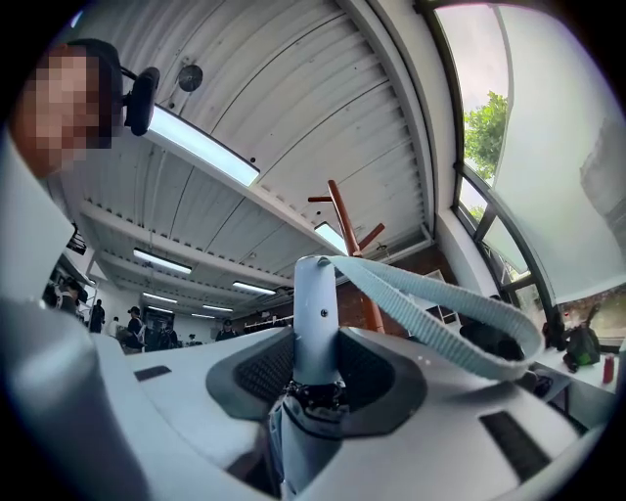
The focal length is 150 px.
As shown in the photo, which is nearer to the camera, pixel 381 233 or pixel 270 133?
pixel 270 133

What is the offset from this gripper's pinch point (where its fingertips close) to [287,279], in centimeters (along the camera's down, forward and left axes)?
(69.6, 408.5, 79.9)

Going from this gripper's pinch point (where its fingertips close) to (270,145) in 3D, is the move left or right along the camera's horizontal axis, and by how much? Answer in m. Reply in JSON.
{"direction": "left", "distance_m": 0.450}

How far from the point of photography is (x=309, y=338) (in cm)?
9.1

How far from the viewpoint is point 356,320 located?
11.439 feet

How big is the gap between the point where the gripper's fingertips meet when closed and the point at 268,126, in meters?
1.68

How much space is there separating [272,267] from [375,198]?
2741 mm

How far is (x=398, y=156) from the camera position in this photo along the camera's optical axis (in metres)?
1.50

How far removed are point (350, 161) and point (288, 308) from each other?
427.0 centimetres

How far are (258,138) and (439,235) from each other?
338.8cm

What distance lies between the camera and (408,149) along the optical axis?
1.41 m

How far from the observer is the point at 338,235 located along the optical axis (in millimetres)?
2153

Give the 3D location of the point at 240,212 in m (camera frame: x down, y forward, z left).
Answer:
(-0.598, 1.983, 1.095)

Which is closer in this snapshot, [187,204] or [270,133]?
[270,133]

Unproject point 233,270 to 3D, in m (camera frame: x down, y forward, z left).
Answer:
(0.383, 3.066, 1.840)

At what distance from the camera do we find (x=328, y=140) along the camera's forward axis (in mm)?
1317

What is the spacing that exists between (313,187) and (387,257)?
235.4 cm

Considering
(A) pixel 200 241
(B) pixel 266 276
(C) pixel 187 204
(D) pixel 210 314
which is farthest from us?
(D) pixel 210 314

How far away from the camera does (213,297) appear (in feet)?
14.63

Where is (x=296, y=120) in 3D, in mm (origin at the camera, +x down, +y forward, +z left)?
(-1265, 1118, 172)

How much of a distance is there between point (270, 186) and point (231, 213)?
76.4 centimetres

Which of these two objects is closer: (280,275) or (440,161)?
(440,161)

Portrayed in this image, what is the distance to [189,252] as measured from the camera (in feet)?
7.79

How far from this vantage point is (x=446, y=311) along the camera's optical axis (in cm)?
217.6

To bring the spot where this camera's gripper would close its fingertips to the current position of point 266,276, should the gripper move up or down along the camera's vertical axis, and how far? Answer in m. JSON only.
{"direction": "down", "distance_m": 0.546}

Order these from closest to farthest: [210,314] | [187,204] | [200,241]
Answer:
[187,204] < [200,241] < [210,314]

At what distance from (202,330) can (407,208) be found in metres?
7.54
